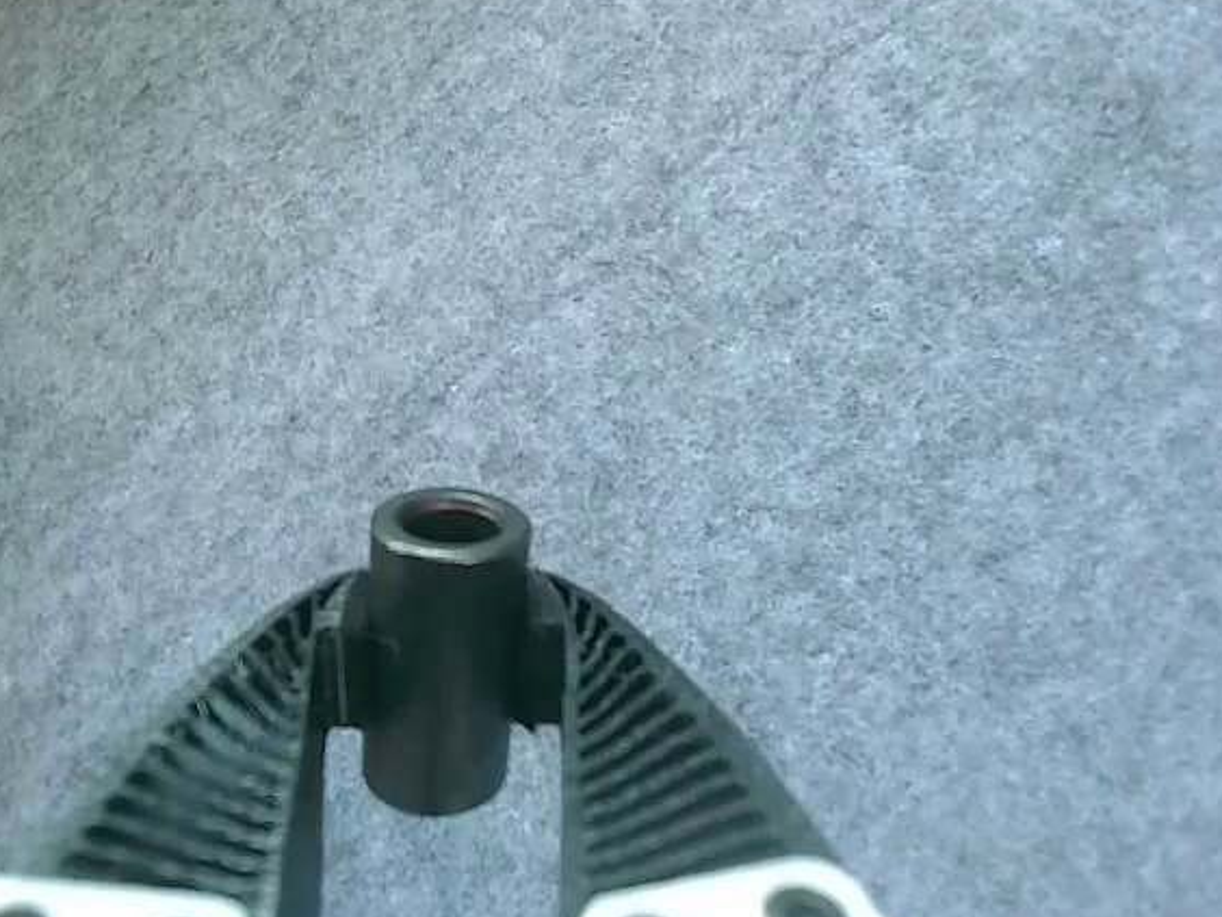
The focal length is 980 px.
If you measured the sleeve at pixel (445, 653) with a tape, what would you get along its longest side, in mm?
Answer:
about 38 mm
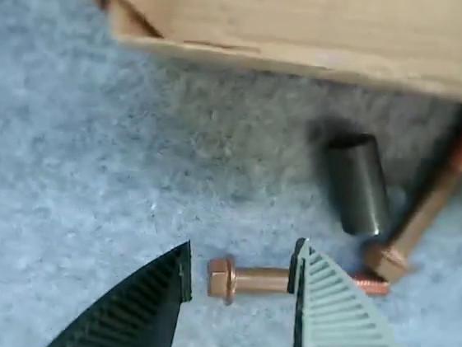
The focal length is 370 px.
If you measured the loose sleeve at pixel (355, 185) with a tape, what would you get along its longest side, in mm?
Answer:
about 38 mm
